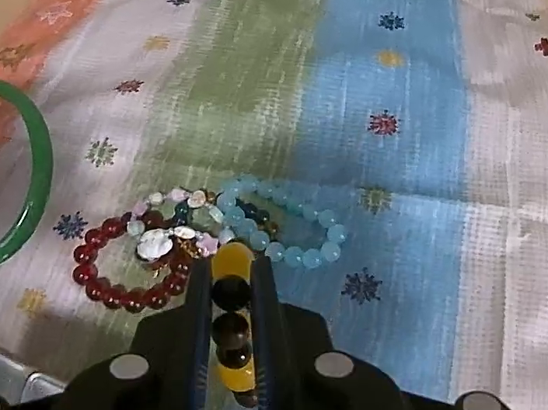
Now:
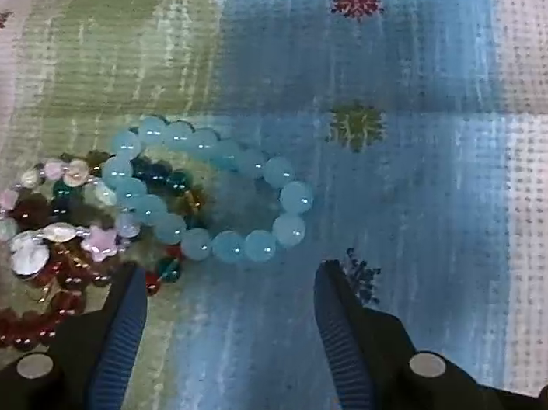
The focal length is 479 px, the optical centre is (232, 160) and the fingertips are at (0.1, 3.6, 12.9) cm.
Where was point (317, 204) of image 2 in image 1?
[348, 240]
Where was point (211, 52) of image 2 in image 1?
[289, 142]
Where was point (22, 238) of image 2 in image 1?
[154, 233]
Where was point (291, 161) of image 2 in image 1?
[335, 213]
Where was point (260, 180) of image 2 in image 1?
[316, 222]
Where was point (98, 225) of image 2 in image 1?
[209, 233]
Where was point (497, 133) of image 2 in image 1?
[458, 213]
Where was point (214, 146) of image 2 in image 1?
[289, 198]
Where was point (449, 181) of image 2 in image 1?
[427, 238]
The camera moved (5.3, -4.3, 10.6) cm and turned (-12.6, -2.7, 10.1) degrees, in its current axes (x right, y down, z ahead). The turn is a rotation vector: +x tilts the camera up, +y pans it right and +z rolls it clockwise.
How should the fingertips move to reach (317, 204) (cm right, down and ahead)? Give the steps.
Same point in image 1: (348, 240)
Lens distortion: small
Corrected for the turn = (348, 240) rotated by (12.6, 2.7, -10.1) degrees = (374, 111)
Disparity in y = 111 − 204 = -93 px
Pixels from centre = 111 − 160 = -49 px
Depth = (focal length × move down − pixels from centre × move ahead) ÷ disparity = (479 × (-4.3) − (-49) × 10.6) ÷ (-93) = (-2059.7 − (-519.4)) ÷ (-93) = -1540.3 ÷ (-93) = 16.6 cm
Right of the camera = (x − centre x) × depth ÷ focal length = (317 − 232) × 16.6 ÷ 479 = 2.9 cm
Down from the camera = (y − centre y) × depth ÷ focal length = (204 − 160) × 16.6 ÷ 479 = 1.5 cm
Offset = (right, down, depth) − fingertips = (2.9, 1.5, 16.6) − (0.1, 3.6, 12.9) = (2.8, -2.1, 3.7) cm
Would closing now pinch that exact spot? no
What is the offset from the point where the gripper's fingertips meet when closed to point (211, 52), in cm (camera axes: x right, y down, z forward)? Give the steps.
Same point in image 1: (289, 142)
Lens distortion: small
Corrected for the turn = (289, 142) rotated by (12.6, 2.7, -10.1) degrees = (301, 22)
Disparity in x = 301 − 211 = 90 px
Pixels from centre = 301 − 232 = 69 px
Depth = (focal length × move right − pixels from centre × move ahead) ÷ disparity = (479 × 5.3 − 69 × 10.6) ÷ 90 = (2538.7 − 731.4) ÷ 90 = 1807.3 ÷ 90 = 20.1 cm
Right of the camera = (x − centre x) × depth ÷ focal length = (211 − 232) × 20.1 ÷ 479 = -0.9 cm
Down from the camera = (y − centre y) × depth ÷ focal length = (52 − 160) × 20.1 ÷ 479 = -4.5 cm
Offset = (right, down, depth) − fingertips = (-0.9, -4.5, 20.1) − (0.1, 3.6, 12.9) = (-1.0, -8.1, 7.2) cm
Would closing now pinch that exact spot? no
